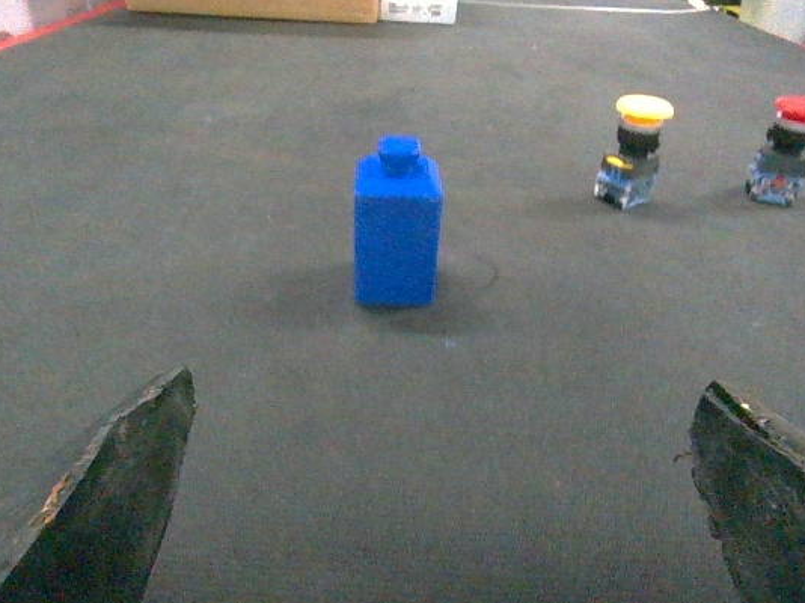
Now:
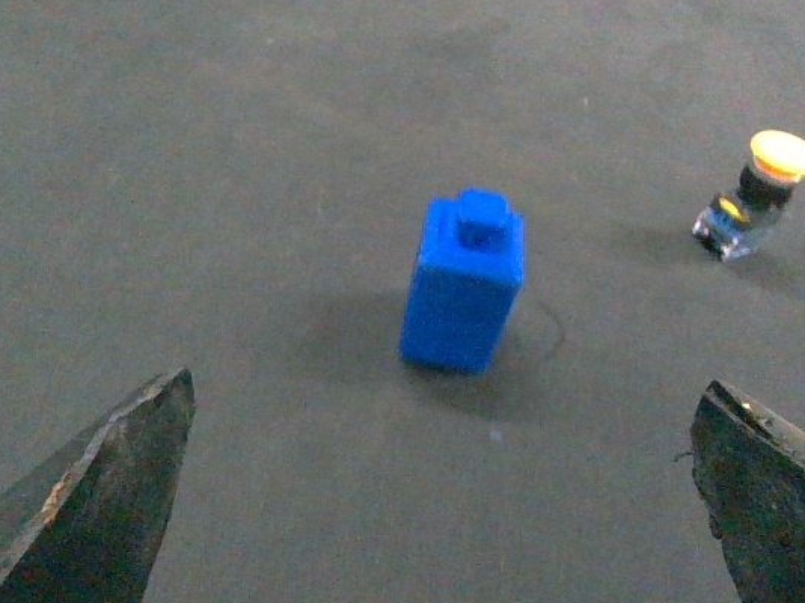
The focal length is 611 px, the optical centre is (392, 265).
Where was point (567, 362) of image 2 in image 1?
[504, 289]
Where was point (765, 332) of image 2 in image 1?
[668, 251]
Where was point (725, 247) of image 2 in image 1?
[623, 198]
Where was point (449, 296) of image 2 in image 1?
[386, 223]
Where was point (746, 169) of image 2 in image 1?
[620, 128]
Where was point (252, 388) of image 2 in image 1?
[228, 339]
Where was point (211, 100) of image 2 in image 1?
[163, 161]
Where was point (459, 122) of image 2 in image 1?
hidden
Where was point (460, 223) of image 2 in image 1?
[383, 160]
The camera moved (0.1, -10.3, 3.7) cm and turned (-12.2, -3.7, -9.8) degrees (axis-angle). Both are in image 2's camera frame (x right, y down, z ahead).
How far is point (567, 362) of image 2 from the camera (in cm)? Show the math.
Same point in image 1: (504, 289)
Lens distortion: small
Without the rotation = (504, 289) rotated by (12.2, 3.7, 9.8) degrees = (552, 181)
Shift in y = 181 - 362 = -181 px
Pixels from centre = 181 - 265 = -84 px
Depth = (focal length * move down - pixels from centre * move ahead) / shift = (611 * (-10.3) - (-84) * 3.7) / (-181) = (-6293.3 - (-310.8)) / (-181) = -5982.5 / (-181) = 33.1 cm
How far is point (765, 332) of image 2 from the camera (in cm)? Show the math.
Same point in image 1: (668, 251)
Lens distortion: small
Without the rotation = (668, 251) rotated by (12.2, 3.7, 9.8) degrees = (733, 170)
Shift in y = 170 - 332 = -162 px
Pixels from centre = 170 - 265 = -95 px
Depth = (focal length * move down - pixels from centre * move ahead) / shift = (611 * (-10.3) - (-95) * 3.7) / (-162) = (-6293.3 - (-351.5)) / (-162) = -5941.8 / (-162) = 36.7 cm
